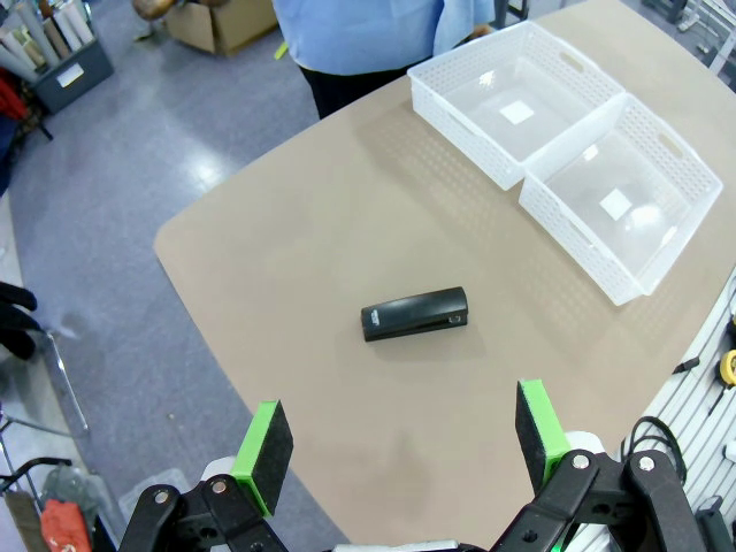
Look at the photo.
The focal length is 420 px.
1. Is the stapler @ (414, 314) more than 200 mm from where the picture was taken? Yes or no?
yes
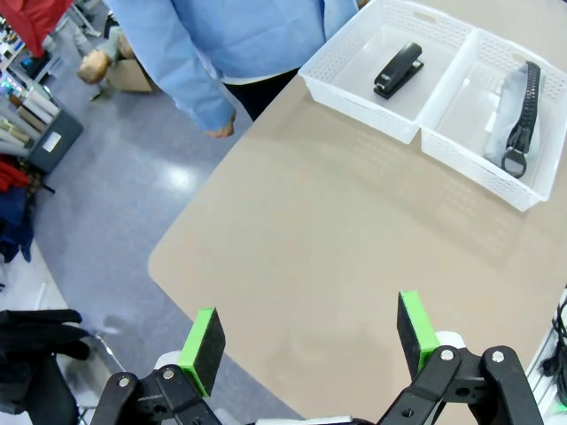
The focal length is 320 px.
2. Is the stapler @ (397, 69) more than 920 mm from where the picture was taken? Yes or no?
no
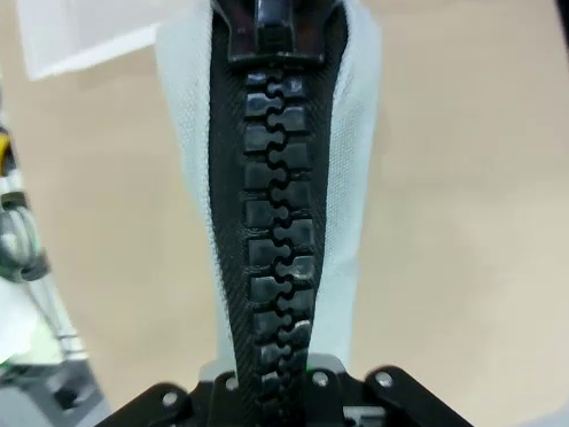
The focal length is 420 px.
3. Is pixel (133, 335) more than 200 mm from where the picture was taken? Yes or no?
yes
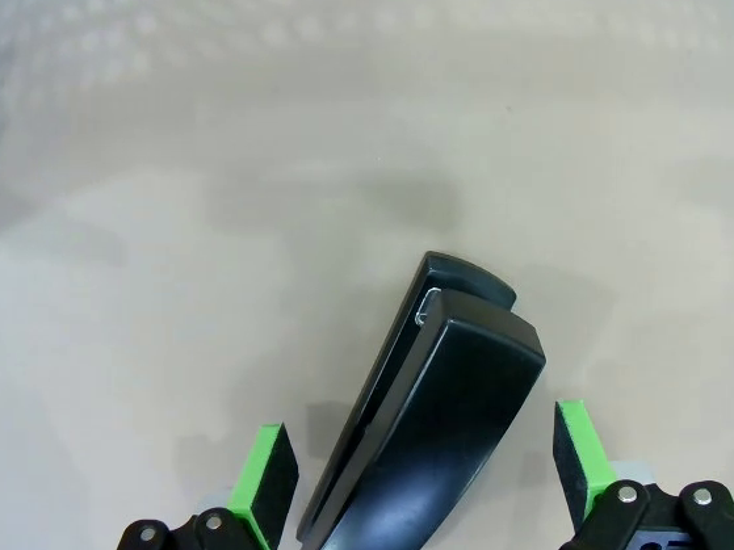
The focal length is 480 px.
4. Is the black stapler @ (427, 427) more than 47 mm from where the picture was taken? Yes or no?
yes
